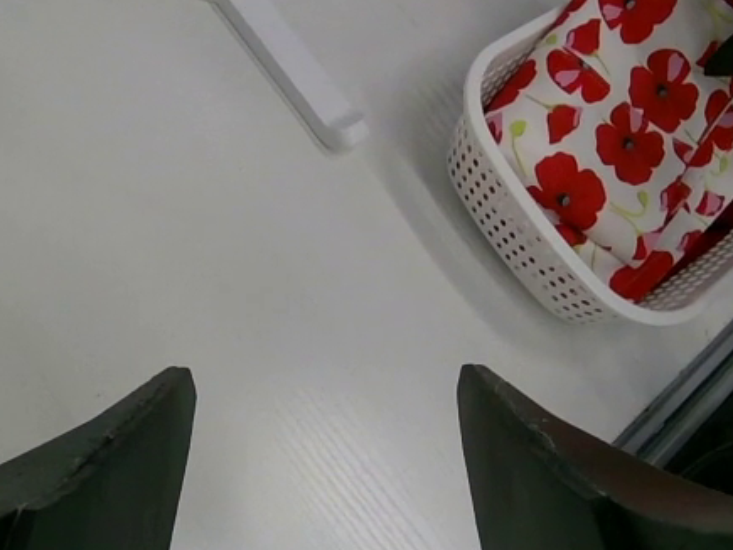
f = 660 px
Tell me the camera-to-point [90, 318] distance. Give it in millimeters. 392
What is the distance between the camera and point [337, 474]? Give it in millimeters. 411
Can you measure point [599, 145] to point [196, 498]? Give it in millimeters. 378
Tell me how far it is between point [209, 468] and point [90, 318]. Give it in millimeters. 118
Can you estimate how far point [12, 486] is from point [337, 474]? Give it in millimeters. 349
